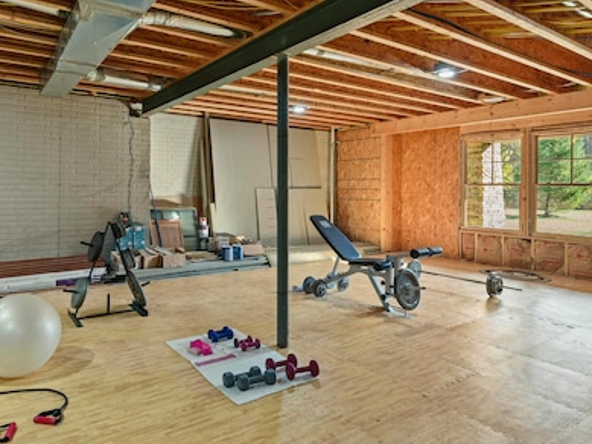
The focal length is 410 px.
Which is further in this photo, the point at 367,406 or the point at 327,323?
the point at 327,323

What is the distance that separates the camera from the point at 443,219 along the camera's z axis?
328 inches

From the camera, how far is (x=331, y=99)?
6.56 meters

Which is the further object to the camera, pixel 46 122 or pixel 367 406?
pixel 46 122

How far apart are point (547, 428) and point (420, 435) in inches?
28.8

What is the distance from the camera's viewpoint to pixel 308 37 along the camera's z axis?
121 inches

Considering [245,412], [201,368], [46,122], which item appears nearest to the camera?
[245,412]

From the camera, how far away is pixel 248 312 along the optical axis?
4.37 meters

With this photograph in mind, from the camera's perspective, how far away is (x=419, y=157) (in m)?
8.68

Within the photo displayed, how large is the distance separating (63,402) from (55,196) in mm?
4185

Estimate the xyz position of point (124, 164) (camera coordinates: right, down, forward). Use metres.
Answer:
(-2.79, -0.92, 6.26)

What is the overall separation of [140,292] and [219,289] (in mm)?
1318

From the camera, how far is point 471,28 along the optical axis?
151 inches

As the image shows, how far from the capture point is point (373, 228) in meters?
9.02

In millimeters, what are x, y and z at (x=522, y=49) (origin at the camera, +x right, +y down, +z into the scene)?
(2249, -1770, 4435)

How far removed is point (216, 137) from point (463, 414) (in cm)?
625

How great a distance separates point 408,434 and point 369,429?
20 cm

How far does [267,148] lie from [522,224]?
4598 mm

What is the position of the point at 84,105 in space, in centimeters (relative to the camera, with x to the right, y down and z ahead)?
(-326, -179, 581)

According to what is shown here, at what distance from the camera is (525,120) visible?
7.10m

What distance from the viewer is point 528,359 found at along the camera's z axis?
354 centimetres

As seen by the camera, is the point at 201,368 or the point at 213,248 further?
the point at 213,248

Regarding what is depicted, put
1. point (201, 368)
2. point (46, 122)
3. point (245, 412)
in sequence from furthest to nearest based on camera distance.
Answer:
point (46, 122) → point (201, 368) → point (245, 412)
